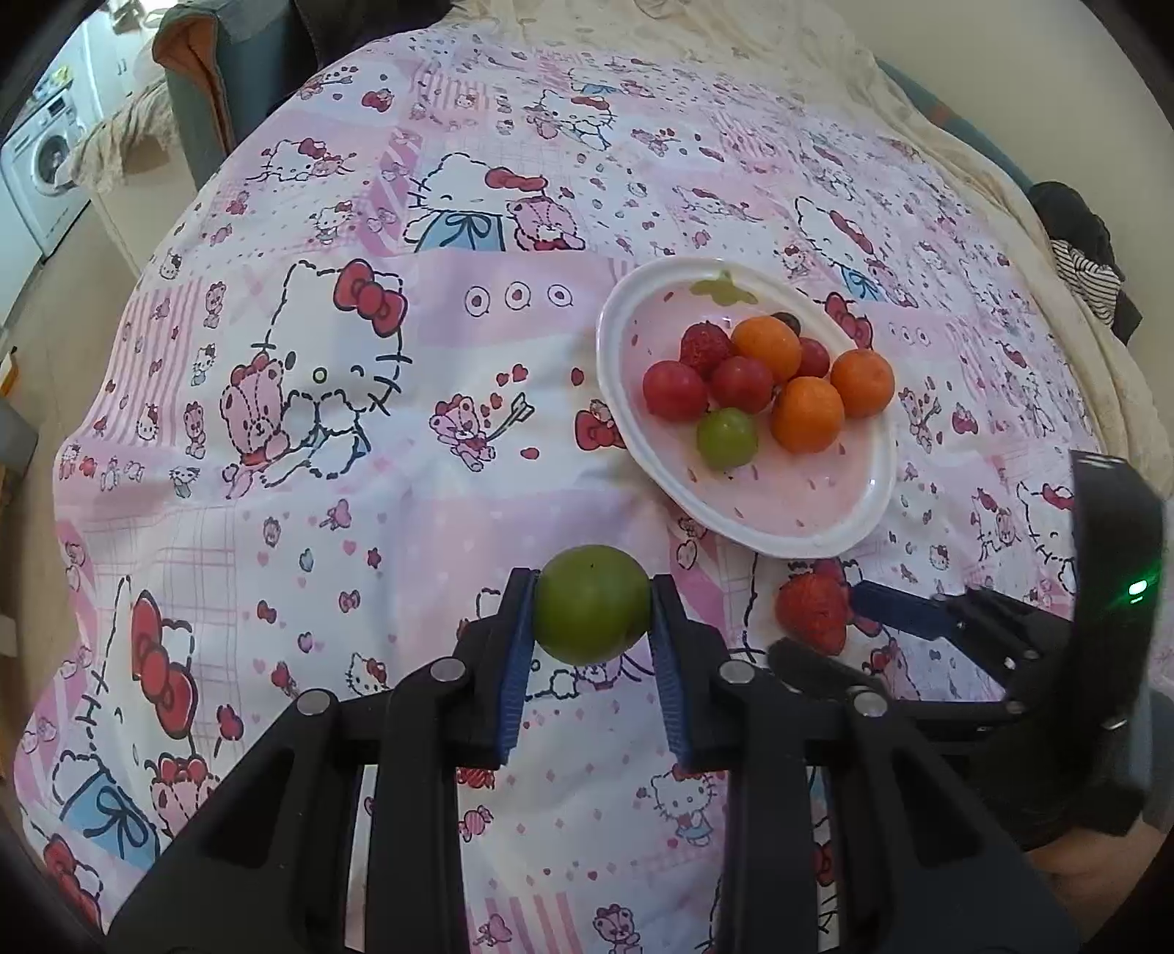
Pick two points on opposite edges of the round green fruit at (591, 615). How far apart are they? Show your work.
True size: about 3.1 cm
Edge pixels: (591, 544), (591, 664)
Size in pixels = 664 - 544 = 120 px
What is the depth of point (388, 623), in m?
0.150
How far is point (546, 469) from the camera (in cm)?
19.6
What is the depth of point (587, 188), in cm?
28.6
